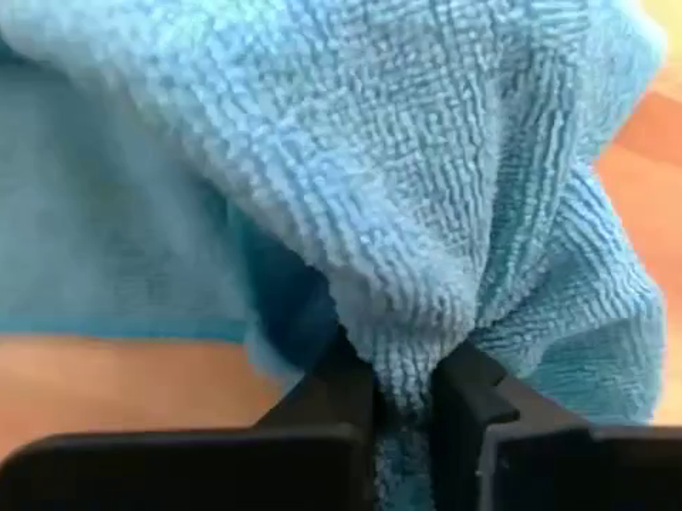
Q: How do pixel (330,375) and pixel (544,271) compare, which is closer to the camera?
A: Pixel (330,375)
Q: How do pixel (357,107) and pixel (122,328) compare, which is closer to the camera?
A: Pixel (357,107)
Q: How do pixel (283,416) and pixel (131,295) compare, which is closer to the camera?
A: Pixel (283,416)
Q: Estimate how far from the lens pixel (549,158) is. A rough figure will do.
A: ~3 inches
